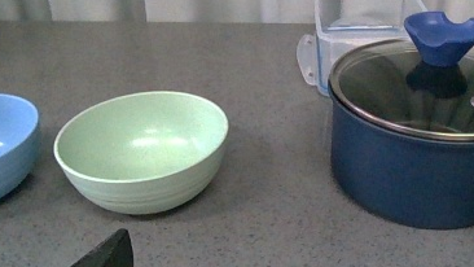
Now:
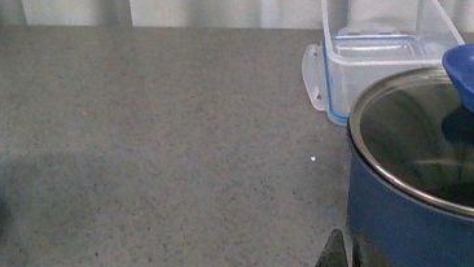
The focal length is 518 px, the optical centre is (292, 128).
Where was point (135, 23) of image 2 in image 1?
[149, 19]
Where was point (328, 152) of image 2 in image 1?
[317, 117]
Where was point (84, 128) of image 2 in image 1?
[106, 100]
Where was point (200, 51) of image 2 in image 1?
[207, 41]
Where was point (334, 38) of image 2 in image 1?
[326, 27]
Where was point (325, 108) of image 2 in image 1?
[316, 83]
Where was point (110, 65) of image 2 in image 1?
[127, 52]
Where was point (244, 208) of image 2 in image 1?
[243, 157]
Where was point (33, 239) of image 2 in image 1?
[66, 179]
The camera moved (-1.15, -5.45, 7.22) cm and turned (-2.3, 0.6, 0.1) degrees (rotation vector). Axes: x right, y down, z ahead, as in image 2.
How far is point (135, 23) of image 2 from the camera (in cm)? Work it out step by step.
Match in image 1: (149, 19)
Lens distortion: small
Without the rotation = (149, 19) rotated by (2.3, -0.6, -0.1) degrees = (142, -3)
Shift in y = -3 - 23 = -26 px
Pixels from centre = -3 - 128 = -131 px
Depth = (focal length × move down - pixels from centre × move ahead) / shift = (518 × (-5.45) - (-131) × 7.22) / (-26) = (-2823.1 - (-945.82)) / (-26) = -1877.28 / (-26) = 72.2 cm
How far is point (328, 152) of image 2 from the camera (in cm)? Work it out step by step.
Match in image 1: (317, 117)
Lens distortion: small
Without the rotation = (317, 117) rotated by (2.3, -0.6, -0.1) degrees = (312, 96)
Shift in y = 96 - 152 = -56 px
Pixels from centre = 96 - 128 = -32 px
Depth = (focal length × move down - pixels from centre × move ahead) / shift = (518 × (-5.45) - (-32) × 7.22) / (-56) = (-2823.1 - (-231.04)) / (-56) = -2592.06 / (-56) = 46.3 cm
